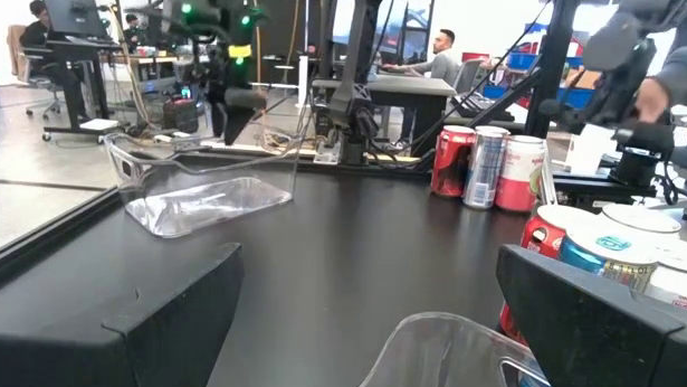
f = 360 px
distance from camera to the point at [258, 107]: 20.8 in.
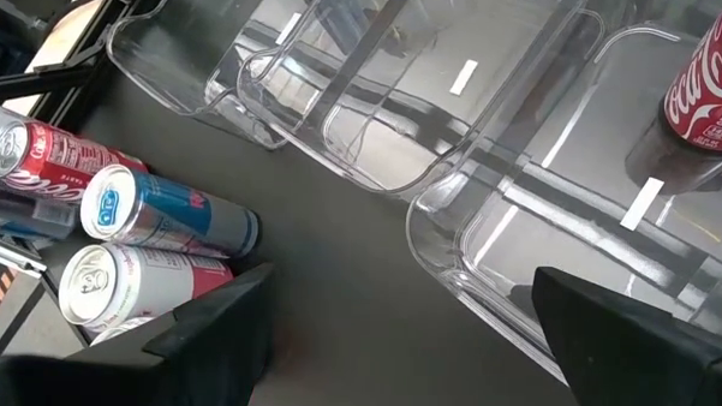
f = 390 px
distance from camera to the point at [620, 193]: 10.6 in.
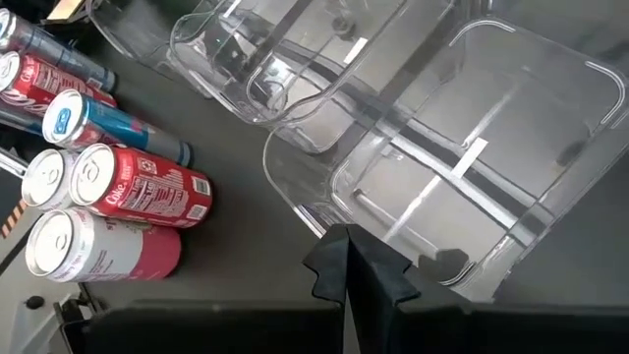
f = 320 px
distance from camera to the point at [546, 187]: 9.7 in.
